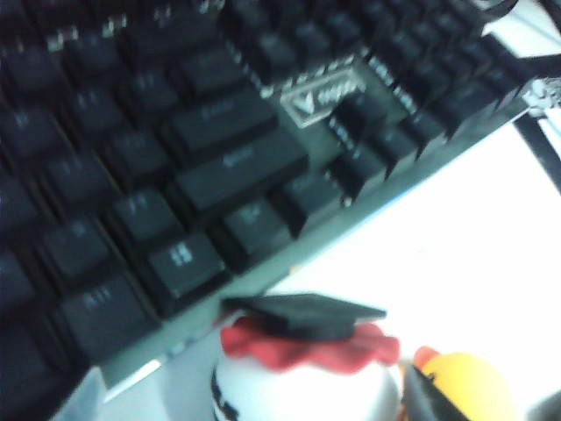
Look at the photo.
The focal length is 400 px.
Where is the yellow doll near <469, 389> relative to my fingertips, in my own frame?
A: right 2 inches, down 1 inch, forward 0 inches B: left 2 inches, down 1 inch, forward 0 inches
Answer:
A
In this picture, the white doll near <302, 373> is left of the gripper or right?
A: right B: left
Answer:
A
